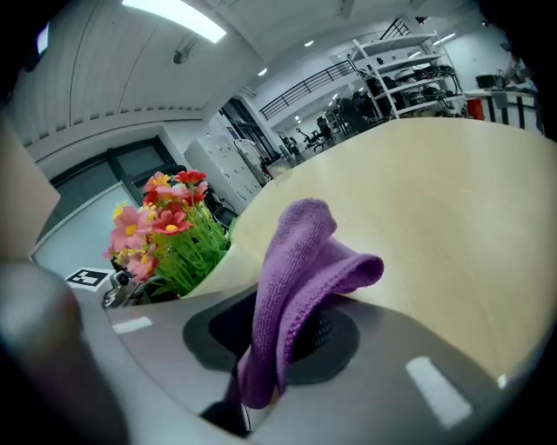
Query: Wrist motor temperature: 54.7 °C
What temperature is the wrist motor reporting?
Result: The wrist motor is reporting 54.7 °C.
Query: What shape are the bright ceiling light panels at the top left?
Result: Long and rectangular
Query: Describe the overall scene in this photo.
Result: A folded purple cloth sits at the gripper in front of a pale, smooth tabletop, with a bunch of red and pink flowers on green stems to the left. Behind them is a large indoor workspace with shelving, lockers, a railing and bright ceiling lights.
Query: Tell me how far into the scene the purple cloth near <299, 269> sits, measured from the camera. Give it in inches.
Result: 2.9 inches.
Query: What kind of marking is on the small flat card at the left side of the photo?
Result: It has a black-and-white square marker pattern printed on it.
